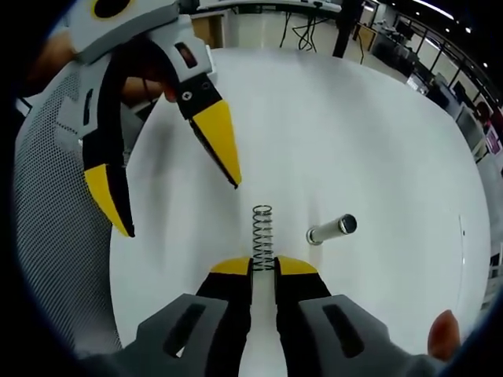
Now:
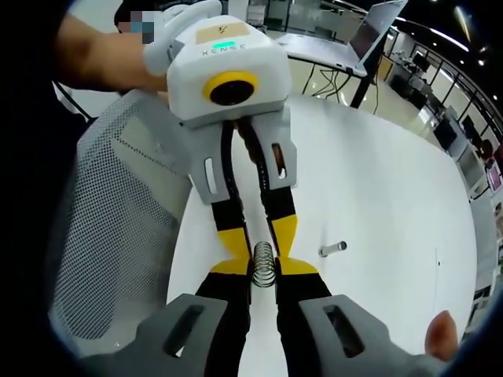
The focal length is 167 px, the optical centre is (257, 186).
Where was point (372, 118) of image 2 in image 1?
[359, 68]
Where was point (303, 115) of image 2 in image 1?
[272, 63]
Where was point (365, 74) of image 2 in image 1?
[338, 9]
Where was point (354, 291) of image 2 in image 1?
[372, 293]
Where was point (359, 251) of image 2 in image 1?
[374, 228]
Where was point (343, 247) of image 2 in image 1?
[348, 228]
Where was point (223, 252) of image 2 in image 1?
[157, 246]
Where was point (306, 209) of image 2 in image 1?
[279, 168]
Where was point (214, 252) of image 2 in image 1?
[147, 247]
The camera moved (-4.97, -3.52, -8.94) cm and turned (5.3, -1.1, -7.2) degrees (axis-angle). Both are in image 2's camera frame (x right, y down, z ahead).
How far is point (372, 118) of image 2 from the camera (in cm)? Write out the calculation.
Same point in image 1: (359, 68)
Lens distortion: too large to triangulate
Depth by eye ≈ 40.5 cm
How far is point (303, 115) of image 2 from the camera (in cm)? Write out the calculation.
Same point in image 1: (272, 63)
Lens distortion: too large to triangulate
Depth by eye ≈ 37.0 cm
